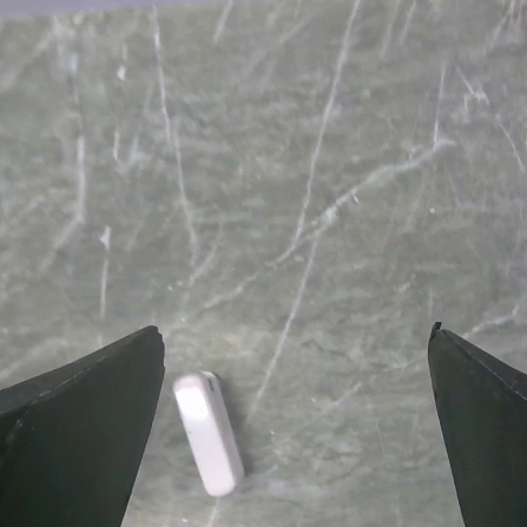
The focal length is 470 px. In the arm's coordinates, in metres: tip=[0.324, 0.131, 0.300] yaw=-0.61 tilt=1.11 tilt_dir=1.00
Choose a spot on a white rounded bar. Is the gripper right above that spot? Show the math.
White rounded bar: pixel (208, 432)
Where the gripper would land: (335, 373)
Gap right in the picture ≈ -0.105 m
Gap up in the picture ≈ -0.051 m
Picture right, in the arm's axes = (cos(yaw), sin(yaw)) = (cos(-0.61), sin(-0.61)) = (0.820, -0.573)
Picture up, in the arm's axes = (-sin(yaw), cos(yaw)) = (0.573, 0.820)
Move = gap right * picture right + gap up * picture up = -0.105 * (0.820, -0.573) + (-0.051) * (0.573, 0.820) = (-0.115, 0.018) m
Target = tip + move = (0.324, 0.131) + (-0.115, 0.018) = (0.209, 0.149) m
Length of the move = sqrt((-0.115)^2 + 0.018^2) = 0.116 m
Lined up (within 0.02 m)? 0.116 >= 0.02, so no
